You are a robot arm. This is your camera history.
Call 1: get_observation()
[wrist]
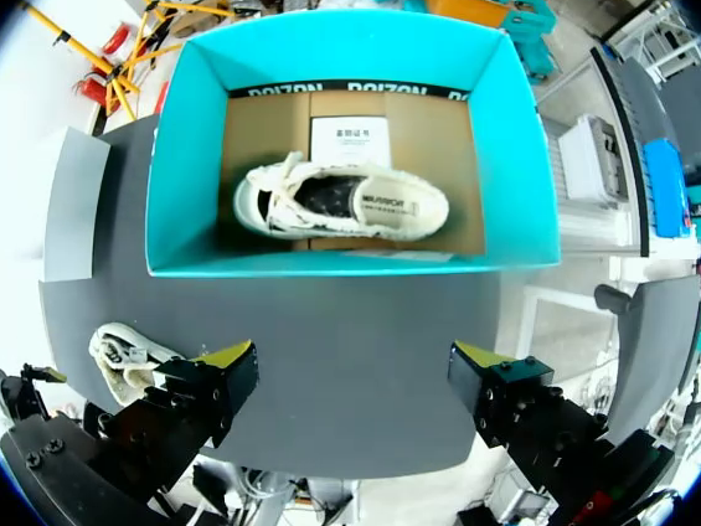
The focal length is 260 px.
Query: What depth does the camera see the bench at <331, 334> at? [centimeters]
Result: That's 35.3 cm.
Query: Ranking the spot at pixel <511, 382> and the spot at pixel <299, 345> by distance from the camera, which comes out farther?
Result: The spot at pixel <299, 345>, it's more distant.
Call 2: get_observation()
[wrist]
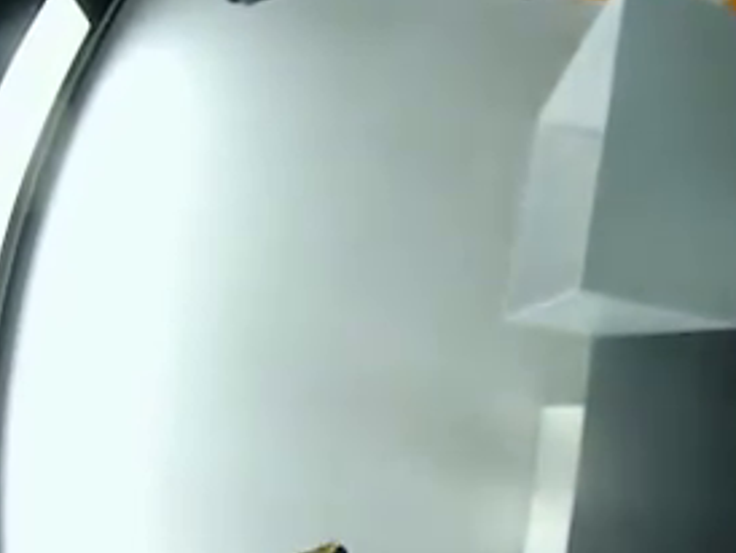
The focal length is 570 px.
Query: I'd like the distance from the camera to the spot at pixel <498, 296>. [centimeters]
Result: The camera is 167.8 cm from the spot at pixel <498, 296>.
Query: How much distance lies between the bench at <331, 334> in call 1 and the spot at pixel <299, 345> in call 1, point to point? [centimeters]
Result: ~5.0 cm
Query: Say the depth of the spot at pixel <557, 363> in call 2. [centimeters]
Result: Its depth is about 161.7 cm.
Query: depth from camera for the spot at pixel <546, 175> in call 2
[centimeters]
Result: Around 76.0 cm.
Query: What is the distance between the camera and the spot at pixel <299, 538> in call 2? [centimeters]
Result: Approximately 158.0 cm.
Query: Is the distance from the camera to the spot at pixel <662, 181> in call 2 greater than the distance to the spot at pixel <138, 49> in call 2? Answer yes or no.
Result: No
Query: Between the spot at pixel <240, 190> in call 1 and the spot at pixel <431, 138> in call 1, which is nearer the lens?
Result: The spot at pixel <240, 190> in call 1 is nearer the lens.
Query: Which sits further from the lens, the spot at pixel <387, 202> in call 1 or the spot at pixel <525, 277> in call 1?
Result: The farther one is the spot at pixel <525, 277> in call 1.
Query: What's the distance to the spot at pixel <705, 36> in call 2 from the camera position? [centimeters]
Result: The camera is 39.2 cm from the spot at pixel <705, 36> in call 2.
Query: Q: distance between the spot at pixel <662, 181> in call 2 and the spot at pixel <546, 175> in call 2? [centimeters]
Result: That's roughly 38.8 cm.
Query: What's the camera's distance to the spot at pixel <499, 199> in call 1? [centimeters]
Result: I'd estimate 29.8 cm.
